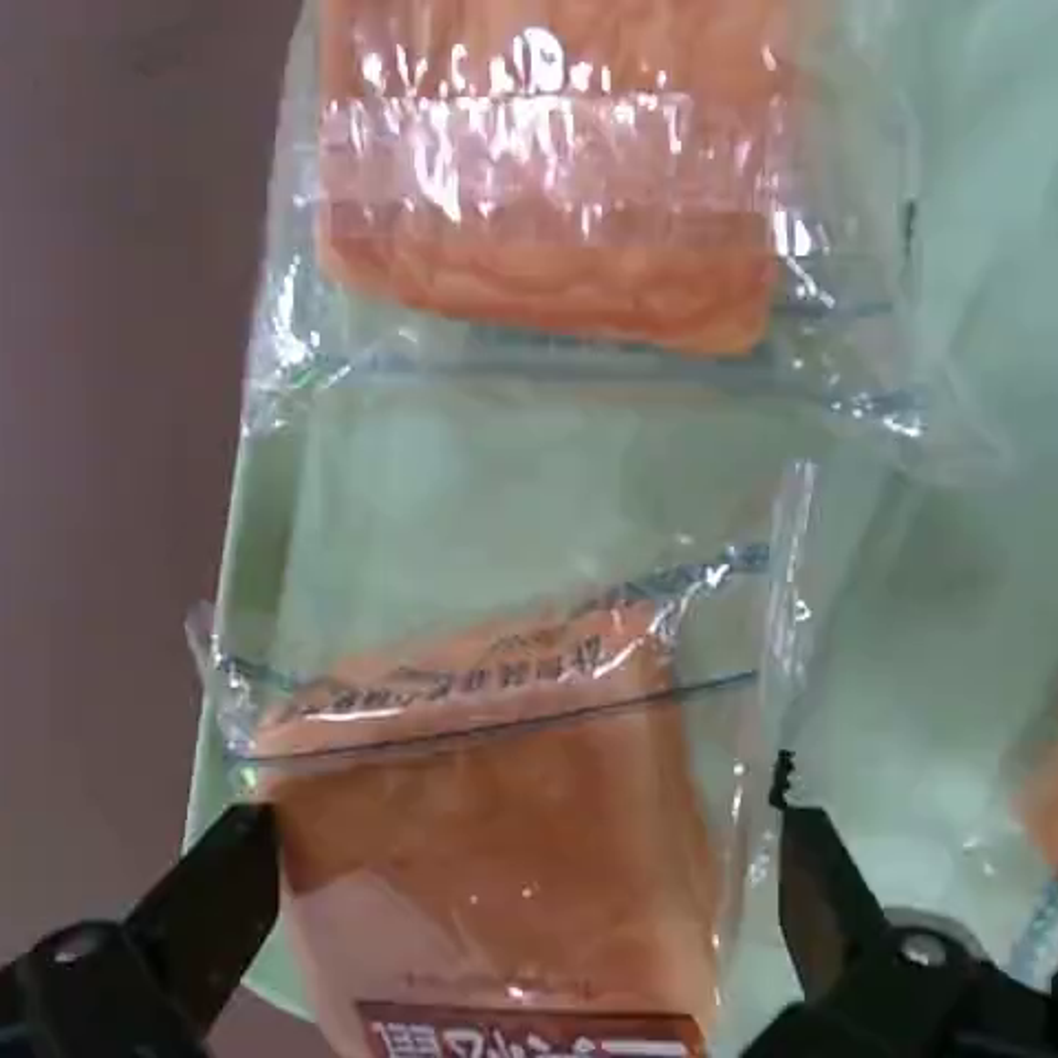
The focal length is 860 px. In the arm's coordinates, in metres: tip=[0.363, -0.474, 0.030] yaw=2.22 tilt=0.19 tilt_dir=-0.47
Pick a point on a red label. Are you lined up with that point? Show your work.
Red label: pixel (415, 1023)
Going straight down, the gripper lands at: (533, 818)
Error right in the picture ~ -0.016 m
Error up in the picture ~ -0.027 m
Picture right, in the arm's axes = (cos(yaw), sin(yaw)) = (cos(2.22), sin(2.22)) = (-0.605, 0.797)
Picture up, in the arm's axes = (-sin(yaw), cos(yaw)) = (-0.797, -0.605)
Move = error right * picture right + error up * picture up = -0.016 * (-0.605, 0.797) + (-0.027) * (-0.797, -0.605) = (0.031, 0.004) m
New position = tip + move = (0.363, -0.474) + (0.031, 0.004) = (0.394, -0.470) m
Length of the move = sqrt(0.031**2 + 0.004**2) = 0.031 m
Lined up (within 0.02 m)? 0.031 >= 0.02, so no
